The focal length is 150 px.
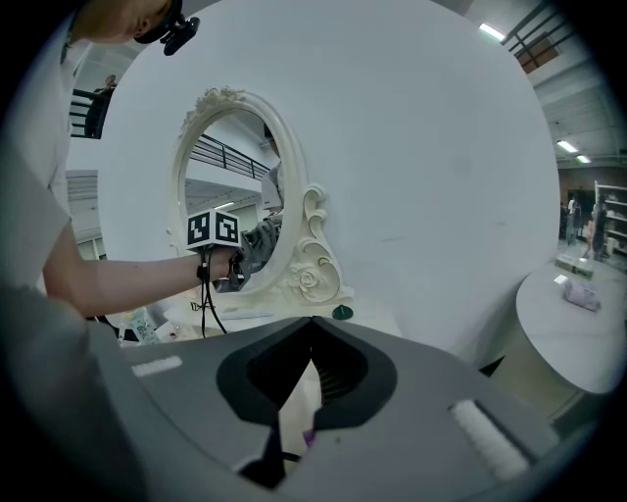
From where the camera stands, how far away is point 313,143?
0.329 meters

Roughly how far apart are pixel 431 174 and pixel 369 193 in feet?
0.608

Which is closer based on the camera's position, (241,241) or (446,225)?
(241,241)

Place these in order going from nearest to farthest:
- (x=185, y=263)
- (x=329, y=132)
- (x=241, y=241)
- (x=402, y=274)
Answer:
(x=185, y=263), (x=241, y=241), (x=329, y=132), (x=402, y=274)

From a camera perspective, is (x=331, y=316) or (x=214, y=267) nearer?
(x=214, y=267)

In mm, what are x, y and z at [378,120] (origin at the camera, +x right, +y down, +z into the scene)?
(166, -324, 292)

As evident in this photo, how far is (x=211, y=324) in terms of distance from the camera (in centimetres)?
43.5

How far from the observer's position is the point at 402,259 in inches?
14.60

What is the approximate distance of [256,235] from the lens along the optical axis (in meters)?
0.376

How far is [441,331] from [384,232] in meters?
0.475

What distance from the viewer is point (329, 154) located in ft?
1.088

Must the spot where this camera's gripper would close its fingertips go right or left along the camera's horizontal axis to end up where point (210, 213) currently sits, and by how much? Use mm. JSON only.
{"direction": "left", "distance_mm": 169}

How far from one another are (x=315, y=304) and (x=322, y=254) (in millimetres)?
148

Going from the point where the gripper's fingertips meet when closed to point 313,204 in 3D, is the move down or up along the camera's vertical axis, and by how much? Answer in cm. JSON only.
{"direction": "up", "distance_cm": 15.5}

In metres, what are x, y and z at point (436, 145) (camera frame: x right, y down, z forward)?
(0.332, -0.273, 0.284)

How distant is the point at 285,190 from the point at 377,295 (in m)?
0.385

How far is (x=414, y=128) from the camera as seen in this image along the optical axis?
28.3 centimetres

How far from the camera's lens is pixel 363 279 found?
39.9cm

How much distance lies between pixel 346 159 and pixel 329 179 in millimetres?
67

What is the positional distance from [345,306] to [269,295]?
22.7 cm

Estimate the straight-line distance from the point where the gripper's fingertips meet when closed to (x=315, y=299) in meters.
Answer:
0.310

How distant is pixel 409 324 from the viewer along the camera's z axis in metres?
0.416

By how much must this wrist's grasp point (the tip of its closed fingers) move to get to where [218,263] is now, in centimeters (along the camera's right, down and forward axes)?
(-16.9, -2.2, 14.0)

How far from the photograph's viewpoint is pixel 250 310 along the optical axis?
41.4 cm

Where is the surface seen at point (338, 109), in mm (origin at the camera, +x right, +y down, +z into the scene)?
(63, -354, 298)

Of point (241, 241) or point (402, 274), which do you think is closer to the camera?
point (241, 241)

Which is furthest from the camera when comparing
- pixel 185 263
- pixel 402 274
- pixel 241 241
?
pixel 402 274
